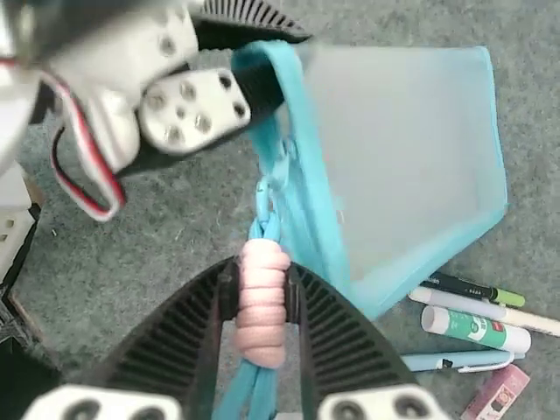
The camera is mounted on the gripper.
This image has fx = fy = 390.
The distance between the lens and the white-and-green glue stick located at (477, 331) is 30.2 centimeters.
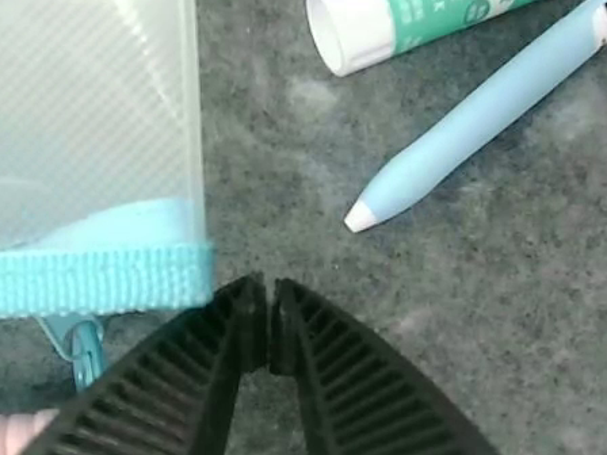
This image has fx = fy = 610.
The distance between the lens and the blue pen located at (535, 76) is 14.5 centimeters.
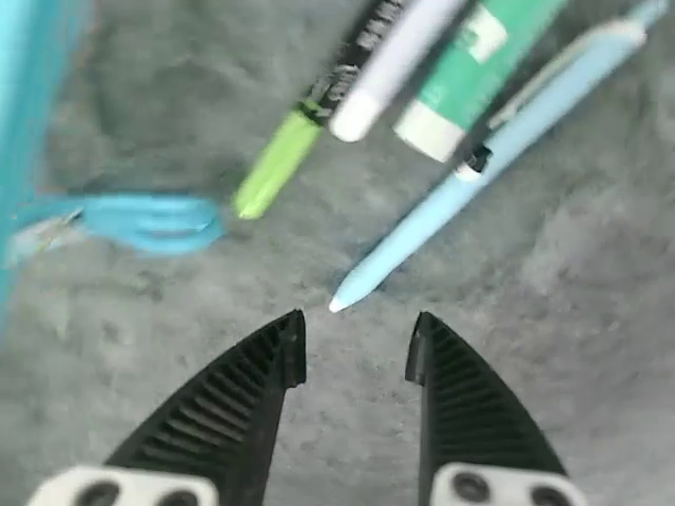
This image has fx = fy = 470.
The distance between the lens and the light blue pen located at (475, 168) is 16.3 centimeters.
